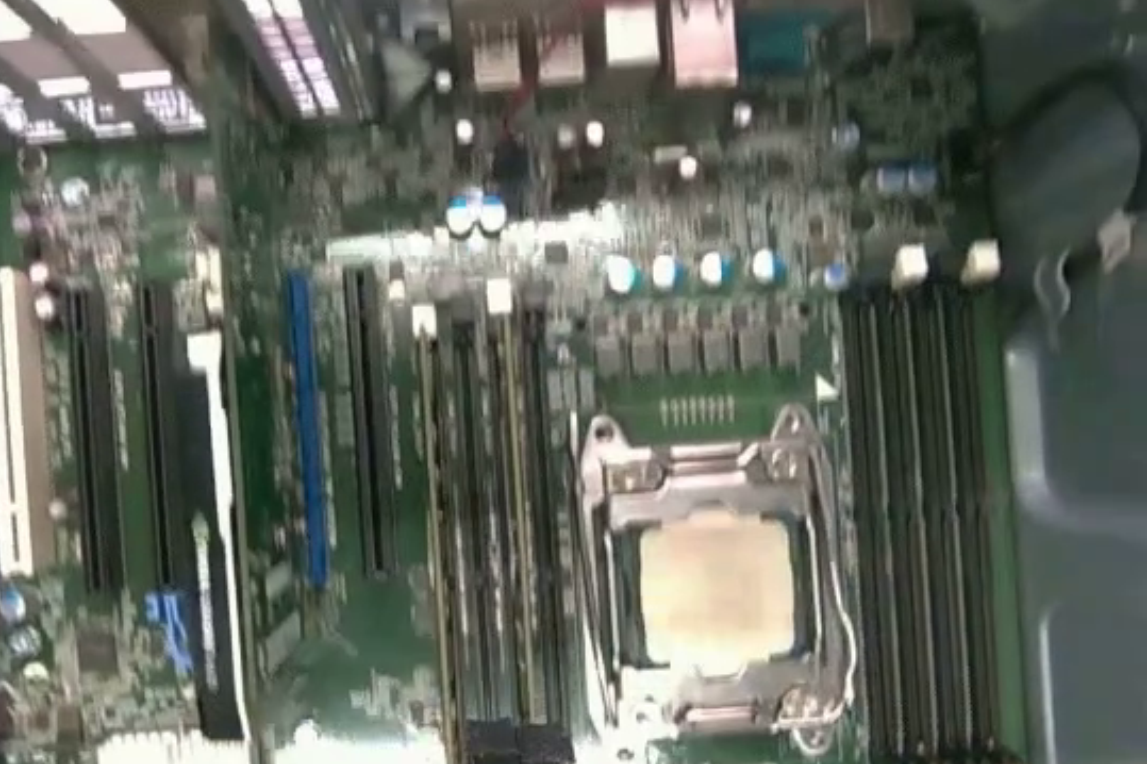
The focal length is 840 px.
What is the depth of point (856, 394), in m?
0.245
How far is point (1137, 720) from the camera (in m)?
0.210
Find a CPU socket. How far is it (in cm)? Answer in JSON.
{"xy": [718, 626], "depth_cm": 24.1}
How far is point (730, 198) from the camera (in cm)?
24.9
